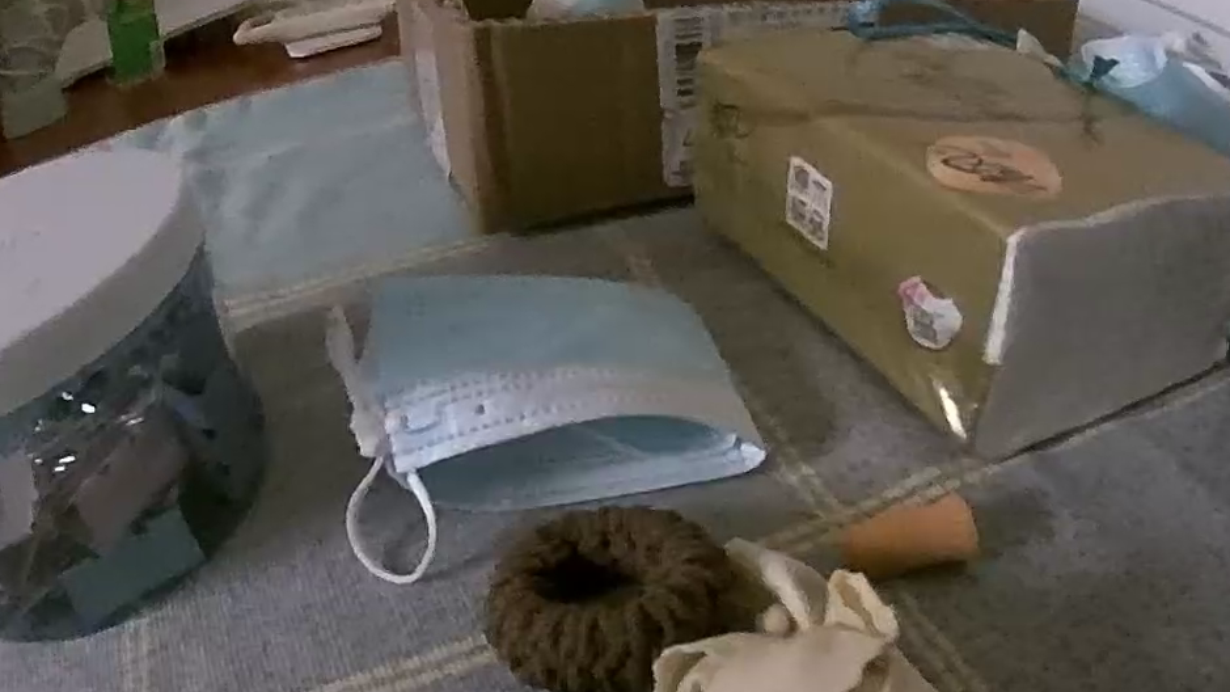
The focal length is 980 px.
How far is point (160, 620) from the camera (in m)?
0.178
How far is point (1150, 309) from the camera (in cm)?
20.8
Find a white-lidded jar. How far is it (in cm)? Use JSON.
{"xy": [26, 378], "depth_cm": 13.9}
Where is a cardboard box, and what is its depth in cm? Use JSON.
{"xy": [1031, 253], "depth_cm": 17.7}
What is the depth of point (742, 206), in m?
0.265
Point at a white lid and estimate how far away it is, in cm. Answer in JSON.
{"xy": [56, 258], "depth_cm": 15.4}
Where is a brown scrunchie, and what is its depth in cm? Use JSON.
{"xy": [616, 573], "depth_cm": 17.2}
